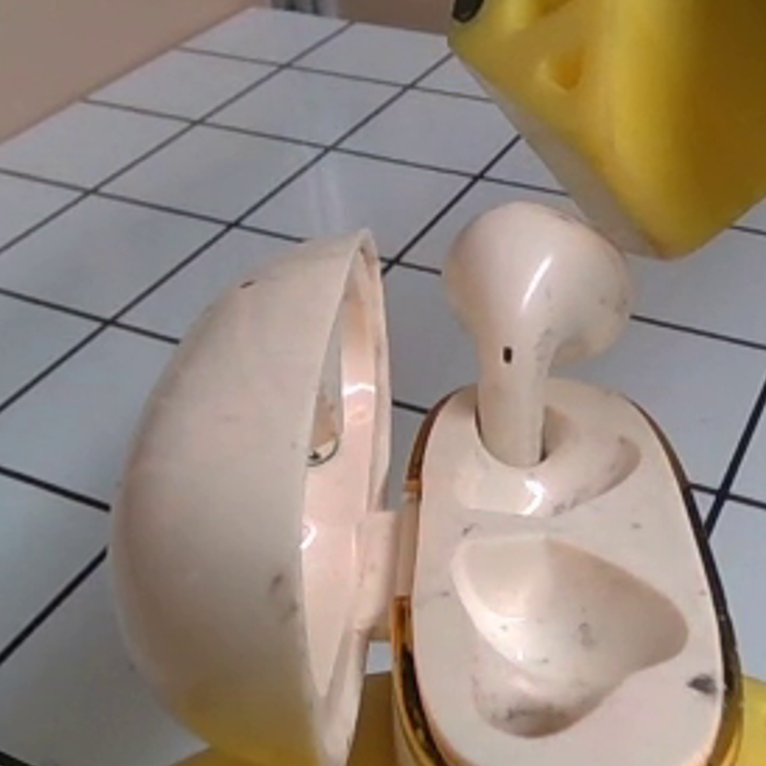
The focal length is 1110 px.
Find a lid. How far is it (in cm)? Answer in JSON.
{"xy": [255, 546], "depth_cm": 6.7}
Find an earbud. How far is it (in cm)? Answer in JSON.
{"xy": [535, 280], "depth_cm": 8.8}
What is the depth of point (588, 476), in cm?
8.7
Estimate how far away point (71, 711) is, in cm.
35.2
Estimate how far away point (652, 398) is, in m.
0.47
